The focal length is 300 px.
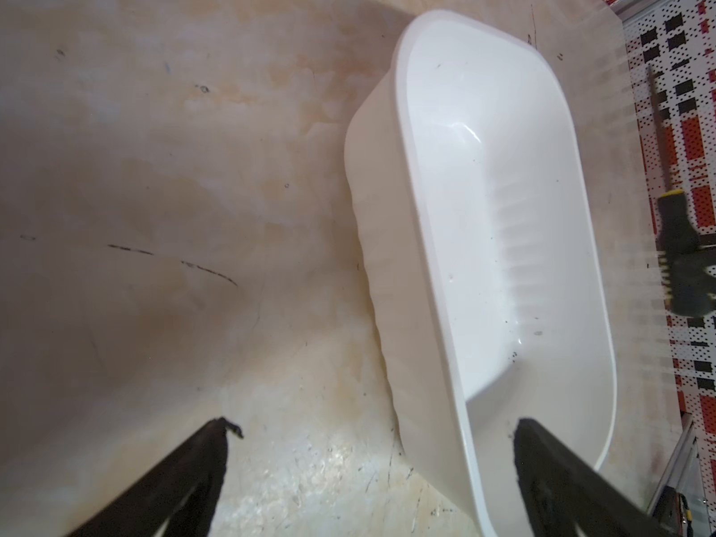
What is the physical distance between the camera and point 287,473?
140 mm

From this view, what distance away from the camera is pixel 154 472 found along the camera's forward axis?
7.3 centimetres

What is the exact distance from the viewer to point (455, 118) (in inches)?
8.59

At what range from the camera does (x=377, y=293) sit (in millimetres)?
160

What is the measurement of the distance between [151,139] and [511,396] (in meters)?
0.27

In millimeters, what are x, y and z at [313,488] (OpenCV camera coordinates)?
(-21, 99, 146)

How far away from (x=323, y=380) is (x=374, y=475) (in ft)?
0.20

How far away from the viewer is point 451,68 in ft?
0.59

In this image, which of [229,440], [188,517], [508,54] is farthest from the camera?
[508,54]

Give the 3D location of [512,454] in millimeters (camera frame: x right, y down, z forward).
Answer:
(99, 112, 192)

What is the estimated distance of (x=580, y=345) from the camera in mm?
207

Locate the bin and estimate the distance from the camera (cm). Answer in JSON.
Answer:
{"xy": [492, 185], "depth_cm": 23.3}

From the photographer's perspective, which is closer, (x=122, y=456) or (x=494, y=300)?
(x=122, y=456)

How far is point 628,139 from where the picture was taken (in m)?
0.48

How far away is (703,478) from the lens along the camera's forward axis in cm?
52.4

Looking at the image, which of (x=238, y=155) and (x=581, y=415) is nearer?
(x=238, y=155)

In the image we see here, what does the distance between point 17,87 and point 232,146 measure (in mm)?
68

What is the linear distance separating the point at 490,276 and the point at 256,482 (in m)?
0.20
